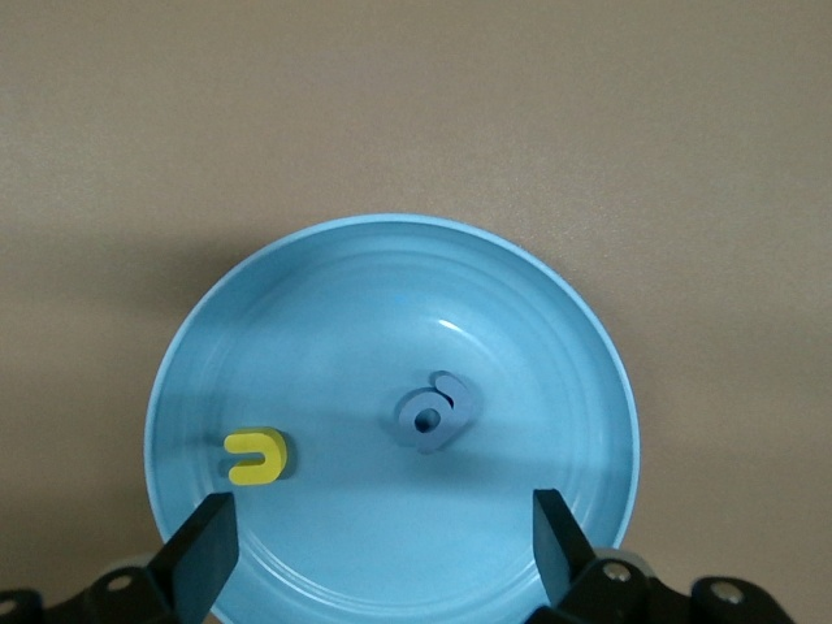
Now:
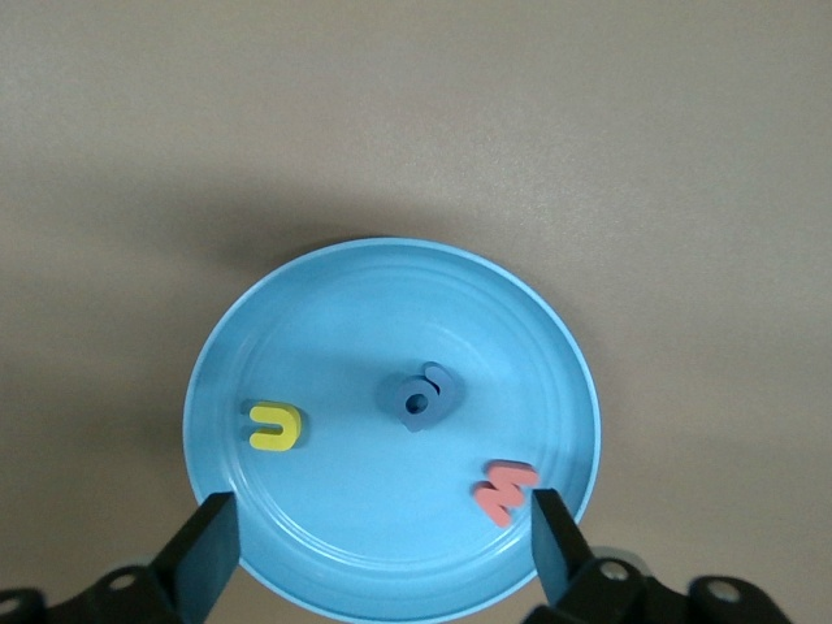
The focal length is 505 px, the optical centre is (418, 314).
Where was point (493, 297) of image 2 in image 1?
[506, 285]
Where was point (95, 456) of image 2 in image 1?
[48, 505]
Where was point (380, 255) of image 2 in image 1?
[368, 243]
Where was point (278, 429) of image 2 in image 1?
[260, 458]
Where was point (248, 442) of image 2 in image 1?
[227, 478]
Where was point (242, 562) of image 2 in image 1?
[226, 621]
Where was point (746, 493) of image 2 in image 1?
[815, 498]
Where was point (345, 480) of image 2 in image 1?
[344, 513]
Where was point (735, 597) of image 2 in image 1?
on the gripper
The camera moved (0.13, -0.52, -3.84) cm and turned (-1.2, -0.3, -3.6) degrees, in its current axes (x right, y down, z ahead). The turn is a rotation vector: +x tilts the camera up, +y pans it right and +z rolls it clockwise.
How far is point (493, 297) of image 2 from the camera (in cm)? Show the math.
Same point in image 1: (506, 285)
Lens distortion: small
Without the rotation = (506, 285) rotated by (1.2, 0.3, 3.6) degrees = (511, 280)
Parallax in x = 511 - 493 = 18 px
Pixels from centre = 511 - 418 = 93 px
Depth = (focal length * move right - pixels from centre * move ahead) / parallax = (505 * 0.13 - 93 * (-3.84)) / 18 = (65.65 - (-357.12)) / 18 = 422.77 / 18 = 23.5 cm
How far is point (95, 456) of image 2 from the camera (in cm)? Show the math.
Same point in image 1: (48, 505)
Lens distortion: small
Without the rotation = (48, 505) rotated by (1.2, 0.3, 3.6) degrees = (44, 469)
Parallax in x = 44 - 95 = -51 px
Pixels from centre = 44 - 418 = -374 px
Depth = (focal length * move right - pixels from centre * move ahead) / parallax = (505 * 0.13 - (-374) * (-3.84)) / (-51) = (65.65 - 1436.16) / (-51) = -1370.51 / (-51) = 26.9 cm
